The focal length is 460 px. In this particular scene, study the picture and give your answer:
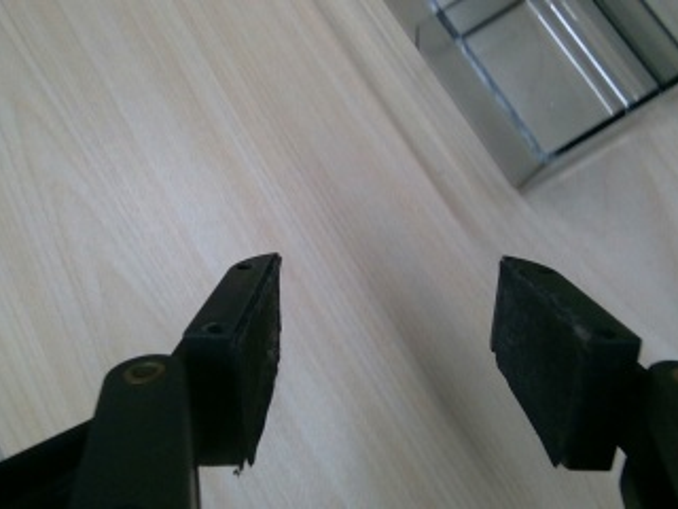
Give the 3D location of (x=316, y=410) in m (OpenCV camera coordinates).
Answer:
(-0.008, 0.056, 0.166)

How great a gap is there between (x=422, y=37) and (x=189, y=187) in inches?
4.20

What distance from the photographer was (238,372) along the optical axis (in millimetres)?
71

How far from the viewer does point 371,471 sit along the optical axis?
162mm

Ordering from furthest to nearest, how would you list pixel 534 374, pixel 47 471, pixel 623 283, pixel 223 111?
pixel 223 111, pixel 623 283, pixel 534 374, pixel 47 471

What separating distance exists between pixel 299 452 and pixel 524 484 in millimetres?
78

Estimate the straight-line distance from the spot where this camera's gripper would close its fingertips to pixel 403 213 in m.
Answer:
0.062

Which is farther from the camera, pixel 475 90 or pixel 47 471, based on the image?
pixel 475 90

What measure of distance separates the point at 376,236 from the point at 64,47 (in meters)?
0.155

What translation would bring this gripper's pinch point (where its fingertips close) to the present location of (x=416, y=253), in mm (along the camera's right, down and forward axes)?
(18, -7, 55)

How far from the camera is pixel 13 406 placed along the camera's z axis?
7.12 inches

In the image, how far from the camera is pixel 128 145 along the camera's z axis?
0.608 feet

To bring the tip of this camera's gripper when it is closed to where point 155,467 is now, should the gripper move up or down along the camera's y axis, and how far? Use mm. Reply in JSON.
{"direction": "down", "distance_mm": 17}

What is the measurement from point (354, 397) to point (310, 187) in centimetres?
7.9

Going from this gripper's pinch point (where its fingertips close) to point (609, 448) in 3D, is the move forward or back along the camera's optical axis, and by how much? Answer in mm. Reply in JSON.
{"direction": "back", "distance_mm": 41}

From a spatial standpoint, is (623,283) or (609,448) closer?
(609,448)

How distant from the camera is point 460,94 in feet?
0.546

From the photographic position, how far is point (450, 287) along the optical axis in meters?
0.165

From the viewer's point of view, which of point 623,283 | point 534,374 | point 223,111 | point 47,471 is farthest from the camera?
point 223,111

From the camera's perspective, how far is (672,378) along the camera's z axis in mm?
65

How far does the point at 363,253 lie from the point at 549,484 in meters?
0.101

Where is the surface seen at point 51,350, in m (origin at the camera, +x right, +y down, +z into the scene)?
(-0.113, 0.038, 0.181)

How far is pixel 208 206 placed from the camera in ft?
0.586

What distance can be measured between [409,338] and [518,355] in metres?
0.076

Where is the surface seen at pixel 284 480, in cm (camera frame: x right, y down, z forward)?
(-1.9, 8.1, 16.5)

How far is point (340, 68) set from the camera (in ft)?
0.582

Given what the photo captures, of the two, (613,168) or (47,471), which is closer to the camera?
(47,471)
